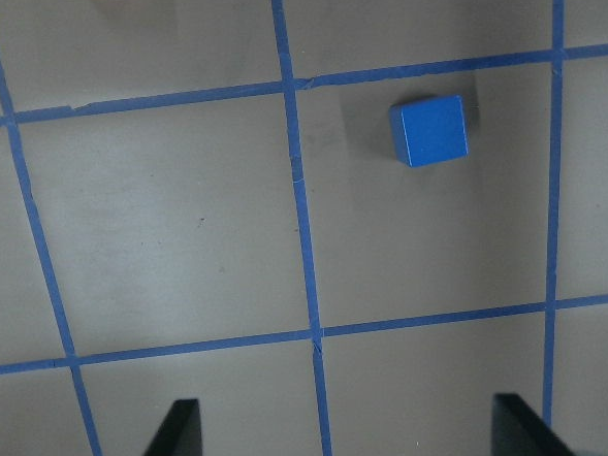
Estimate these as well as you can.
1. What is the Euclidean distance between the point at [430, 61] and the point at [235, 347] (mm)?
324 mm
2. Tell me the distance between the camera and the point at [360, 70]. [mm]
416 mm
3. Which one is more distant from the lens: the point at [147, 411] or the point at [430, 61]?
The point at [147, 411]
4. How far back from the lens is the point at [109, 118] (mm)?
420 mm
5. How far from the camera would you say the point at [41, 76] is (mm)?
410 mm
